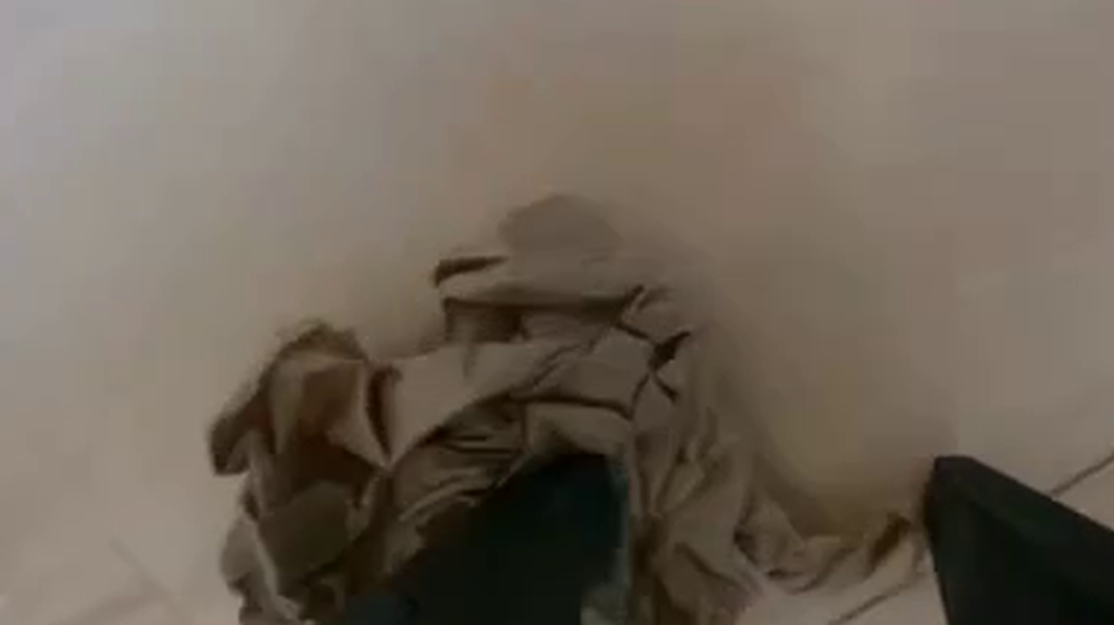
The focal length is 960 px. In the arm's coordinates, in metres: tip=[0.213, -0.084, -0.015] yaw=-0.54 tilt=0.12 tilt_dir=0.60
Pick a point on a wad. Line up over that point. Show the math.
Wad: at (517, 431)
Spot straight below the gripper: (771, 501)
Offset right in the picture ≈ -0.027 m
Offset up in the picture ≈ 0.012 m
Picture right, in the arm's axes = (cos(yaw), sin(yaw)) = (cos(-0.54), sin(-0.54)) = (0.858, -0.514)
Picture up, in the arm's axes = (-sin(yaw), cos(yaw)) = (0.514, 0.858)
Move = offset right × picture right + offset up × picture up = -0.027 × (0.858, -0.514) + 0.012 × (0.514, 0.858) = (-0.017, 0.024) m
Goal = tip + move = (0.213, -0.084) + (-0.017, 0.024) = (0.196, -0.060) m
Length of the move = √((-0.017)² + 0.024²) = 0.029 m
Lined up already (within 0.02 m)? 0.029 ≥ 0.02, so no
